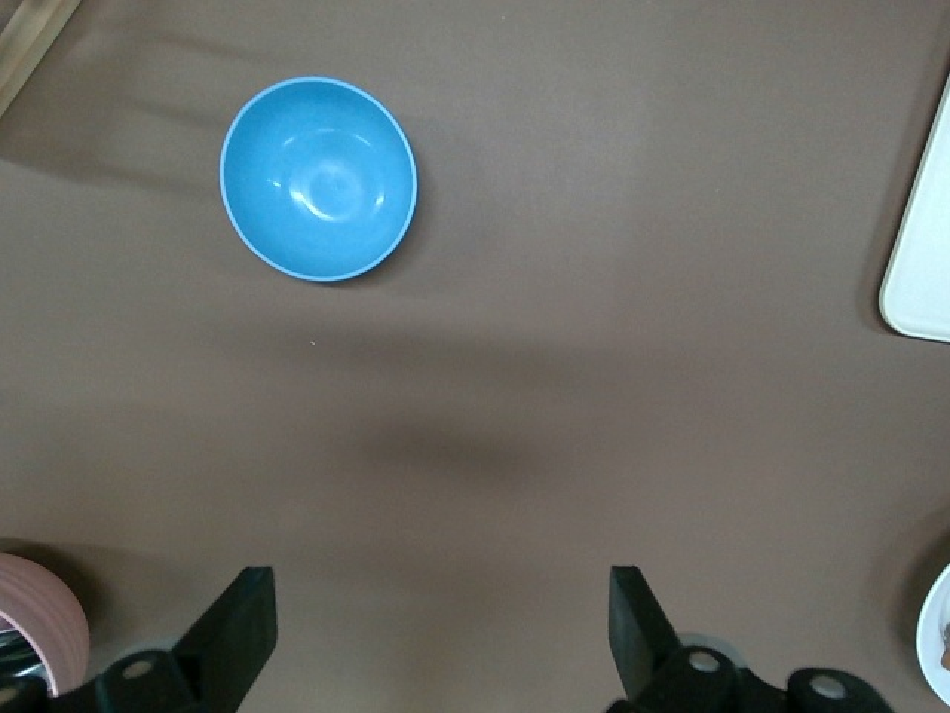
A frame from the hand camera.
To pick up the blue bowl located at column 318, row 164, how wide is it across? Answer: 13.3 cm
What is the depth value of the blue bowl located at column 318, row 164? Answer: 42.3 cm
